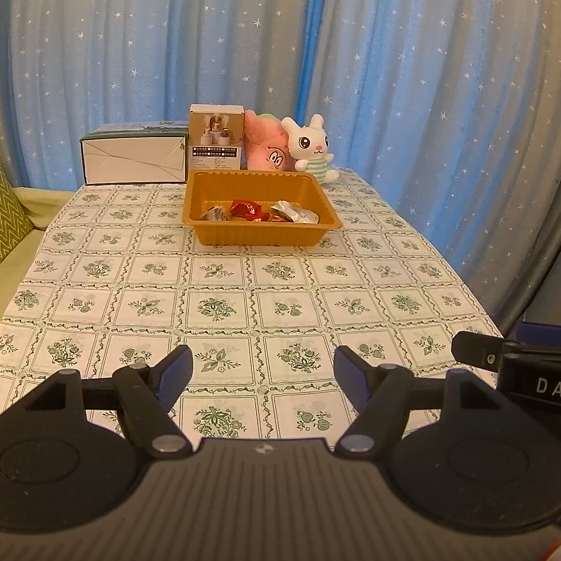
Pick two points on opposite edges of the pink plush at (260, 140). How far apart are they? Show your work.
Physical size ≈ 11.4 cm
Opposite edges: (243, 140), (288, 140)
Size in pixels = 288 - 243 = 45 px
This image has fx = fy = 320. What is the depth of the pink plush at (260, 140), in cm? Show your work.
Distance from the camera = focal length · physical size / size in pixels = 320 · 11.4 / 45 = 81.1 cm
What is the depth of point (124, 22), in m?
0.75
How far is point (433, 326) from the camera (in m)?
0.45
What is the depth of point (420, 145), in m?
0.96
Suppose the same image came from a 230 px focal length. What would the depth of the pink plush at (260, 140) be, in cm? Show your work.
Distance from the camera = focal length · physical size / size in pixels = 230 · 11.4 / 45 = 58.3 cm
